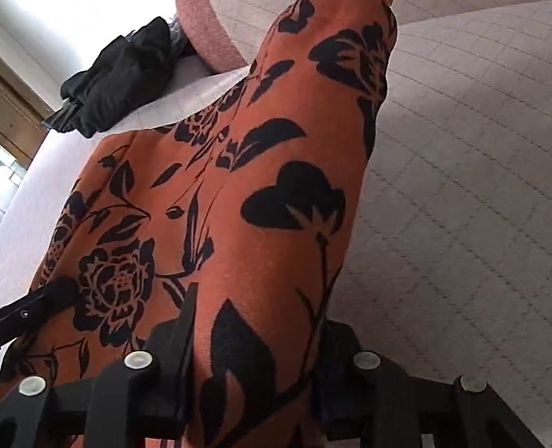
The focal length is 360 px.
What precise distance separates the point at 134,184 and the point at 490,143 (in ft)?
0.84

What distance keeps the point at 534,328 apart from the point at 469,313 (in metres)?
0.04

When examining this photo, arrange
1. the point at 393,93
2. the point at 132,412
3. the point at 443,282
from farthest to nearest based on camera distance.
the point at 393,93 → the point at 443,282 → the point at 132,412

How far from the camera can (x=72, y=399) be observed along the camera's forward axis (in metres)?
0.07

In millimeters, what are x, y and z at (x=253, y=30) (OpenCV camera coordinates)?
(-29, -276, 459)

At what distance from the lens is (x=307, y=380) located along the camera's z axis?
8.0 cm

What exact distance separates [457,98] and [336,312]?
0.673ft

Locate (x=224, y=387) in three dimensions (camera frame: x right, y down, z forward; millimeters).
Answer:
(-11, 36, 73)

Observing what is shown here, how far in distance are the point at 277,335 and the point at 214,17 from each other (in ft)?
1.68

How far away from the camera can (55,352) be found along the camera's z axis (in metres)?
0.17

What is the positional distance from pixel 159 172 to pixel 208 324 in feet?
0.50

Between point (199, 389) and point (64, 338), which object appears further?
point (64, 338)

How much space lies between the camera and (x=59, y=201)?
1.699 ft

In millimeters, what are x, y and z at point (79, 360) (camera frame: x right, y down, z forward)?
(-105, 78, 166)

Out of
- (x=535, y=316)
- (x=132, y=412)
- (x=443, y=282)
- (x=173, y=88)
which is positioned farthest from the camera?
(x=173, y=88)

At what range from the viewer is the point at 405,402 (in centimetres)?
6.7

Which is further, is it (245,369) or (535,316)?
(535,316)

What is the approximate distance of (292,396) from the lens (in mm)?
75

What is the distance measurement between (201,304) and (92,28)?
42.61 inches

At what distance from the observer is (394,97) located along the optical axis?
0.30 m

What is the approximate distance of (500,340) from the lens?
0.540ft

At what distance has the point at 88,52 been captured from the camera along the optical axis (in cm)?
91.7

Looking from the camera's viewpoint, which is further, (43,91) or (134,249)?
(43,91)
